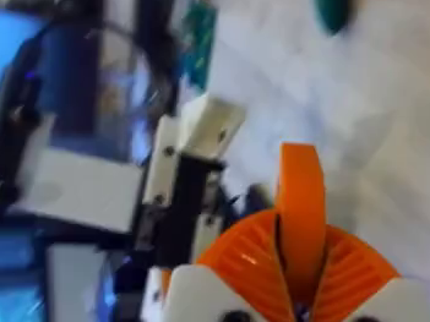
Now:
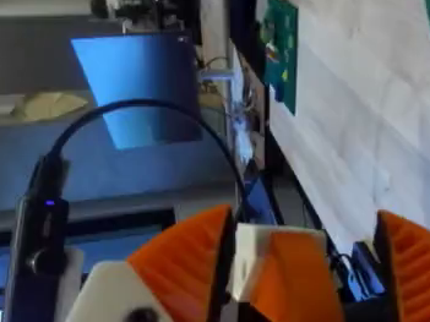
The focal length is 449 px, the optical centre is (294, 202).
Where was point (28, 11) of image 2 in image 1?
out of view
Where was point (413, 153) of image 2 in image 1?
[300, 107]
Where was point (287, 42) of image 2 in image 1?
[204, 33]
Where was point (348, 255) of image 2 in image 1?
[243, 202]
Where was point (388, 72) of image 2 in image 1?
[287, 51]
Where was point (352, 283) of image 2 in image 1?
hidden
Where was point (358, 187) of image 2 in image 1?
[256, 144]
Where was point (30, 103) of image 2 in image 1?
out of view
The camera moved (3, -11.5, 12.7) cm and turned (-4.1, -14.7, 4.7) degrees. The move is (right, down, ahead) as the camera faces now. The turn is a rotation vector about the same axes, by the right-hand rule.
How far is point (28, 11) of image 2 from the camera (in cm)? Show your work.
Same point in image 1: out of view, so can't triangulate
Estimated depth ≈ 456.1 cm
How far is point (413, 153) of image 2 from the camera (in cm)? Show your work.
Same point in image 1: (300, 107)
Lens distortion: small
With the camera's turn undone = (300, 107) rotated by (4.1, 14.7, -4.7) degrees = (410, 64)
Disparity in y = 64 - 153 = -89 px
Pixels from centre = 64 - 202 = -138 px
Depth = (focal length * move down - pixels from centre * move ahead) / disparity = (449 * (-11.5) - (-138) * 12.7) / (-89) = (-5163.5 - (-1752.6)) / (-89) = -3410.9 / (-89) = 38.3 cm
